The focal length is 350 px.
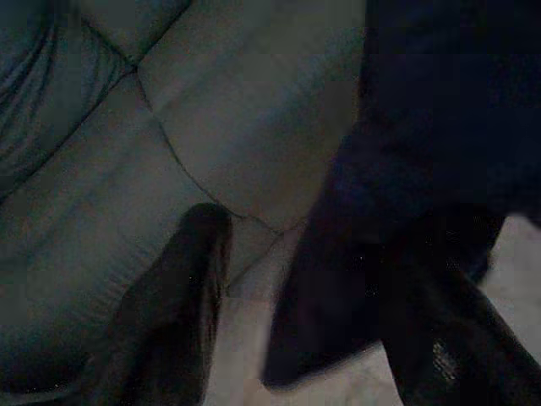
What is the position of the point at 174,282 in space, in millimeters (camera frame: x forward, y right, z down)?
(65, -19, 15)

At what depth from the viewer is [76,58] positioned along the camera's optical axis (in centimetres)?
72.5

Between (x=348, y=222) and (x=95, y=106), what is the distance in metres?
0.816

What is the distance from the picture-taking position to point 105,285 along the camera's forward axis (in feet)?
1.698

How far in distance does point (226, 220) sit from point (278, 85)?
39.6 centimetres

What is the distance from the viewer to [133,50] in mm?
753

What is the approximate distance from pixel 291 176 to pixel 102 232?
29.9 centimetres

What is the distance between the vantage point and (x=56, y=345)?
0.547m

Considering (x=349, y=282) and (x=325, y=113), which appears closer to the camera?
(x=349, y=282)

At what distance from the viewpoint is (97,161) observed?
621 millimetres

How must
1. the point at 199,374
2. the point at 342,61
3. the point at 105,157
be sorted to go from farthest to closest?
the point at 105,157 → the point at 342,61 → the point at 199,374

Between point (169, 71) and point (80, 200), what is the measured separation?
0.277 metres

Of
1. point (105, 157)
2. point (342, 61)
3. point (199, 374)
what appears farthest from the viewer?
point (105, 157)

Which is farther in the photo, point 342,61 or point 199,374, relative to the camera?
point 342,61

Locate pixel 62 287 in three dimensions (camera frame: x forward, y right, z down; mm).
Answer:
(522, -326, 129)

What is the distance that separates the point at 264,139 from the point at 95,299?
0.356m

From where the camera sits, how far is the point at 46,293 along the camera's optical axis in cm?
52.9

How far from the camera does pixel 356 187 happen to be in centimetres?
8.0

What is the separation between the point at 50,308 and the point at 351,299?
1.934ft

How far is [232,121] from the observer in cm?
47.4

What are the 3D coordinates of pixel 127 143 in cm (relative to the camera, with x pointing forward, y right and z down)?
(59.0, -25.5, -10.5)

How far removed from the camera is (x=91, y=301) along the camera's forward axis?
1.720ft

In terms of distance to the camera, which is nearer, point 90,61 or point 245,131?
point 245,131
